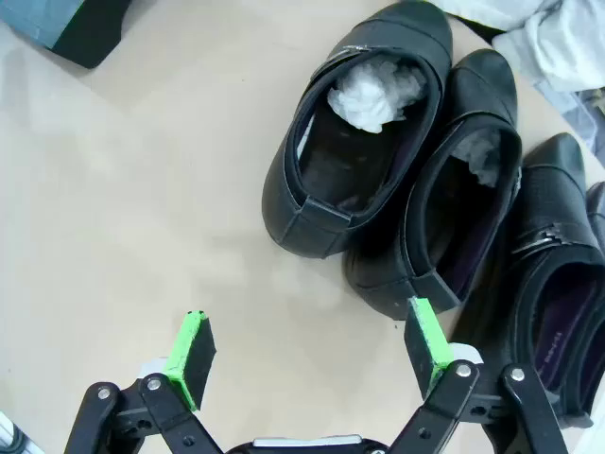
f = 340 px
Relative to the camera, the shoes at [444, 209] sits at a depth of 0.25 m.
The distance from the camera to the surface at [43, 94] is 0.23 m.
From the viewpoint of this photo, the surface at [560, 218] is 0.21 m away.
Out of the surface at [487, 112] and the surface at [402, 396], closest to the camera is the surface at [487, 112].
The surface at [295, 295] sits 0.25 m from the camera.
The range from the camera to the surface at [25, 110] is 0.23 m.
